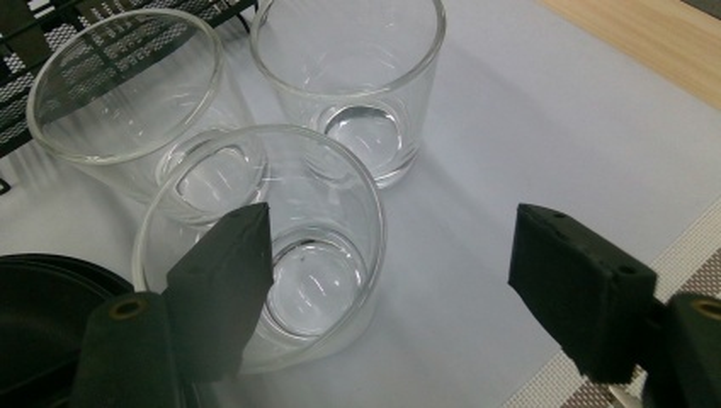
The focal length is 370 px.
| distance camera to point <699, 58> | 9.6 inches. |
| distance camera to point <390, 28> | 6.7 inches. |
| distance camera to point <121, 305> | 2.5 inches. |
| distance camera to point <334, 62> | 7.5 inches. |
| distance camera to point <17, 305> | 6.4 inches. |
| distance camera to point <210, 208> | 7.8 inches. |
| camera depth of point <196, 31> | 5.8 inches. |
| range point <390, 28> to point <196, 31> | 3.3 inches. |
